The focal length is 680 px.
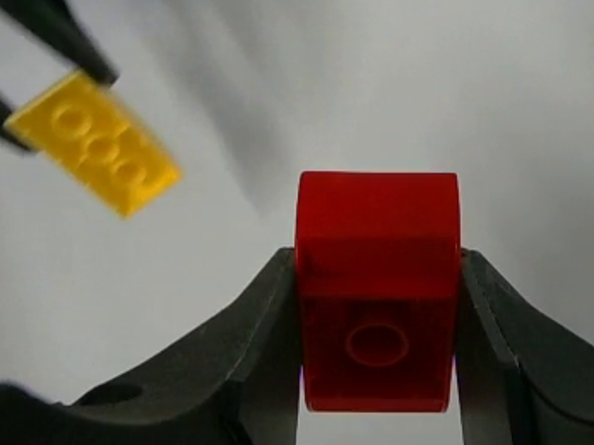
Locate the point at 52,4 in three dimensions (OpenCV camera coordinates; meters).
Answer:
(-0.088, -0.079, 0.252)

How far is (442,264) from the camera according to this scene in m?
0.128

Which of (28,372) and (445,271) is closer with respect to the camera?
(445,271)

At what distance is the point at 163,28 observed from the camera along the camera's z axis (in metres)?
0.434

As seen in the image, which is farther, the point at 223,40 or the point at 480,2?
the point at 223,40

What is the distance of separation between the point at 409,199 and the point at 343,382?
0.045 meters

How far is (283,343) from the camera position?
112 millimetres

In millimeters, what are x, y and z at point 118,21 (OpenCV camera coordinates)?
(-119, -136, 465)

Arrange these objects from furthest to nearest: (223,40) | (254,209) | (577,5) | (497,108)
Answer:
1. (223,40)
2. (254,209)
3. (497,108)
4. (577,5)

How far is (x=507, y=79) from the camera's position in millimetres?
282

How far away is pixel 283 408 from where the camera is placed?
4.36 inches

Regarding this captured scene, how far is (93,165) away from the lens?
27.0cm

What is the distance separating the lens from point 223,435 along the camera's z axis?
0.239 ft

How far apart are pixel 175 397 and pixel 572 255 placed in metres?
0.222

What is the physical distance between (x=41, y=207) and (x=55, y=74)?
0.097 m

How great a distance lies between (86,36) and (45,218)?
0.273m

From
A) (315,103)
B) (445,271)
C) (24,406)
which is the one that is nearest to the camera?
(24,406)

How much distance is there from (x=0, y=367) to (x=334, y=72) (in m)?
0.341

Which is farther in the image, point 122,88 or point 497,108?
point 122,88

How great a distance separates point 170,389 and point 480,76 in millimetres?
247

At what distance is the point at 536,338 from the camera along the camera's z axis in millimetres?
91

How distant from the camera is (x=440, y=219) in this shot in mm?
128

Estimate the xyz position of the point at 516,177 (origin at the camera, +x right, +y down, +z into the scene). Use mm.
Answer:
(93, -19, 277)
